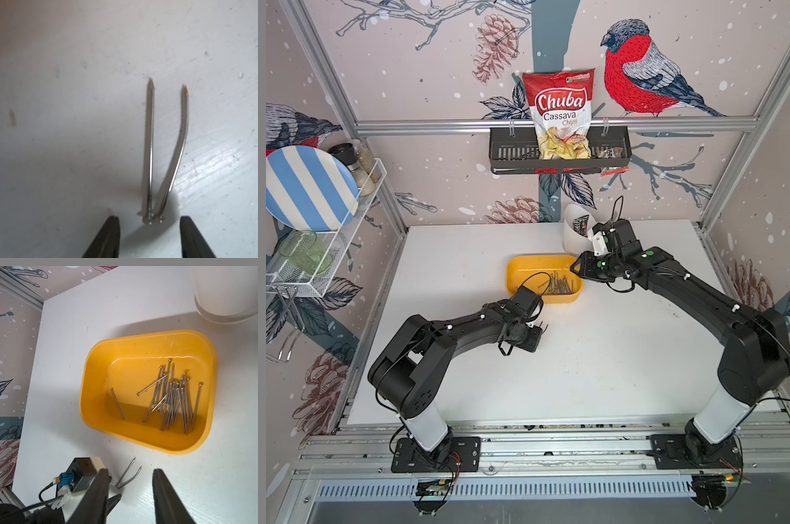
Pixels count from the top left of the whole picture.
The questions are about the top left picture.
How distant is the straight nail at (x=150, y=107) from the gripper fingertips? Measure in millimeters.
Looks like 62 mm.
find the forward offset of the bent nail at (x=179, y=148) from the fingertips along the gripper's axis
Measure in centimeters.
2.1 cm ahead.
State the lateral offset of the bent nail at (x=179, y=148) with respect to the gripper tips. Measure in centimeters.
Approximately 1.7 cm right.
